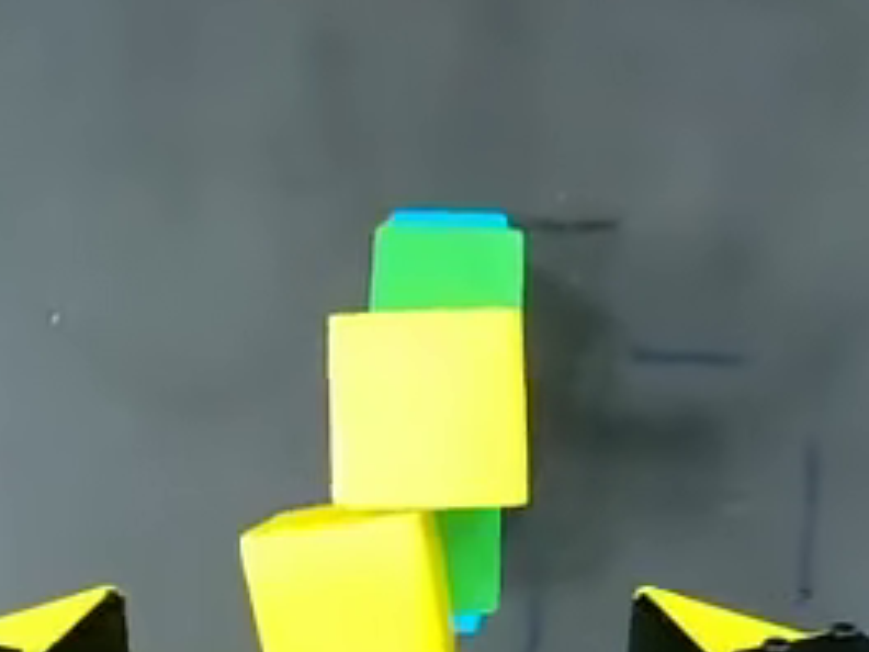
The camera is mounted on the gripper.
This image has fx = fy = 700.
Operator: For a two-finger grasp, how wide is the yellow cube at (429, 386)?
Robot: 0.030 m
